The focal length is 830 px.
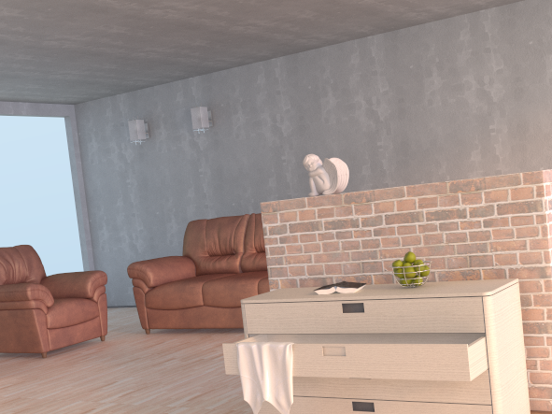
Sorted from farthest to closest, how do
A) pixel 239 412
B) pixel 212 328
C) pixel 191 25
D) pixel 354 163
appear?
1. pixel 354 163
2. pixel 212 328
3. pixel 191 25
4. pixel 239 412

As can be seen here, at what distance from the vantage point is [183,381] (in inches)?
201

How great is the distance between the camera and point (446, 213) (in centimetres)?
380

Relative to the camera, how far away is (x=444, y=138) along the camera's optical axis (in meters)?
7.59

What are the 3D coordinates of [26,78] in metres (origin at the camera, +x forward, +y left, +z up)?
(7.83, 2.37, 1.21)

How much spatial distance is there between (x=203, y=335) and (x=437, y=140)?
2.74 metres

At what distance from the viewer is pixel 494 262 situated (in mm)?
3706

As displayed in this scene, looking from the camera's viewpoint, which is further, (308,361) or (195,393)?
(195,393)

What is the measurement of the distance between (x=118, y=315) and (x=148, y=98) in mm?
2445

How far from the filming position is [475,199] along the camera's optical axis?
373 cm

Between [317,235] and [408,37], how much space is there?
4.05 metres

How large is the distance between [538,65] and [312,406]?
4.49 metres

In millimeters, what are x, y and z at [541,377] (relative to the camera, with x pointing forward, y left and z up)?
(3629, -1148, -739)

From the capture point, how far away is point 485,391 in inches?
130

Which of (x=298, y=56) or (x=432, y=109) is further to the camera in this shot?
(x=298, y=56)

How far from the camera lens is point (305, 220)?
4181 millimetres

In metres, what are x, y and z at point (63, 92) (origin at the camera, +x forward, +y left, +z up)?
(8.94, 2.29, 1.23)

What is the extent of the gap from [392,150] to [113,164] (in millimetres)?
3486

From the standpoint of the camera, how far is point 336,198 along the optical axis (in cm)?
409

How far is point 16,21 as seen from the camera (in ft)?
18.6

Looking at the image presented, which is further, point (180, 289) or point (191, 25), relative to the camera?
point (180, 289)

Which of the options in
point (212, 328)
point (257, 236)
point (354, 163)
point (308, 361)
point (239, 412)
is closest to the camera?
point (308, 361)

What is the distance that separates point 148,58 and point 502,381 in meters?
5.18
